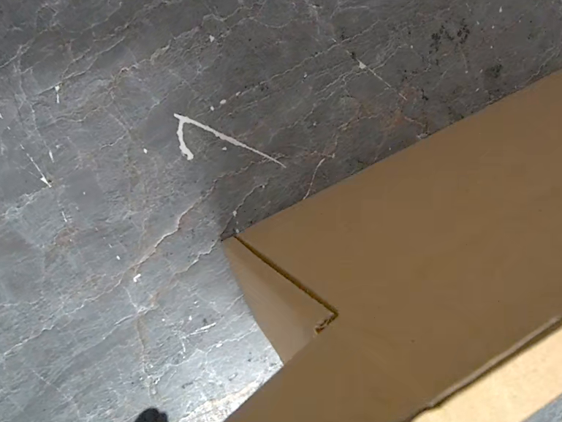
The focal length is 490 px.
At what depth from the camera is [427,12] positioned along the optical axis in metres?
0.30

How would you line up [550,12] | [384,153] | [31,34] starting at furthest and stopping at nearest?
[550,12], [384,153], [31,34]

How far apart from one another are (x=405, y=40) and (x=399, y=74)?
2.1cm

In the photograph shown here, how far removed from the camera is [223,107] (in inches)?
10.79

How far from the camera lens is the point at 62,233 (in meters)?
0.26

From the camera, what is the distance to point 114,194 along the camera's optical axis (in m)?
0.26

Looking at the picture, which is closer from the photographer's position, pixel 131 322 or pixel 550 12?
pixel 131 322

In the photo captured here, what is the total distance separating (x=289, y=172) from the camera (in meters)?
0.29

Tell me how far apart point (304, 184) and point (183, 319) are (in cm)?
9.9

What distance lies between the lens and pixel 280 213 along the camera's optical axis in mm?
286

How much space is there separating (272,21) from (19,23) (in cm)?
13.5

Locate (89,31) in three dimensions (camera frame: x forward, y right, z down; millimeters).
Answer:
(252, -102, -90)

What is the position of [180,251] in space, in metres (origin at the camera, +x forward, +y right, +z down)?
(0.274, -0.056, 0.019)

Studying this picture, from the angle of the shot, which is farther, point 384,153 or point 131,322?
point 384,153

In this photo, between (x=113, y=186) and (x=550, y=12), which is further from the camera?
(x=550, y=12)

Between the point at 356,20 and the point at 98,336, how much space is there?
0.23 m

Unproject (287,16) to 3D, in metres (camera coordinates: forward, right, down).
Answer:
(0.280, 0.004, -0.108)

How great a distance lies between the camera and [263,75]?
0.28 meters

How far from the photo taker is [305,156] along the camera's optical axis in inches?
11.39

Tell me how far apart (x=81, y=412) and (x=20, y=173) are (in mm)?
122

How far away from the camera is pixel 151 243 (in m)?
0.27

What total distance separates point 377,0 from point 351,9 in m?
0.02

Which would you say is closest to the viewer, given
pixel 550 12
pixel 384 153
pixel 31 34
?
pixel 31 34
